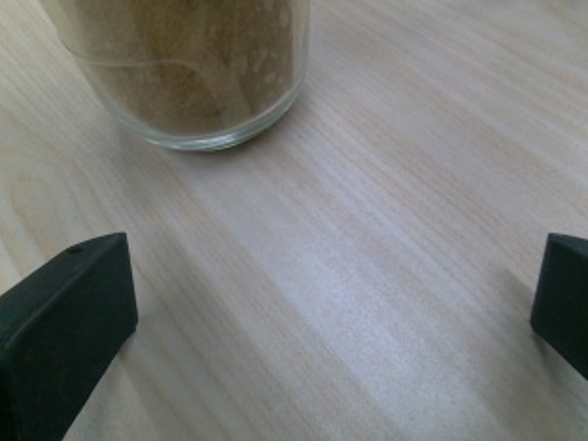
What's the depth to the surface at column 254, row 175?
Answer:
The camera is 133 millimeters from the surface at column 254, row 175.
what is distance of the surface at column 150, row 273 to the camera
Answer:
It's 117 millimeters away.
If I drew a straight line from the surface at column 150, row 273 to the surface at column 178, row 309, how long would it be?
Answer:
roughly 14 millimeters
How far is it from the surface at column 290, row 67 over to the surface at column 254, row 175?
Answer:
They're about 35 millimeters apart.
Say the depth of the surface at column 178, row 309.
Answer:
It's about 112 millimeters away.
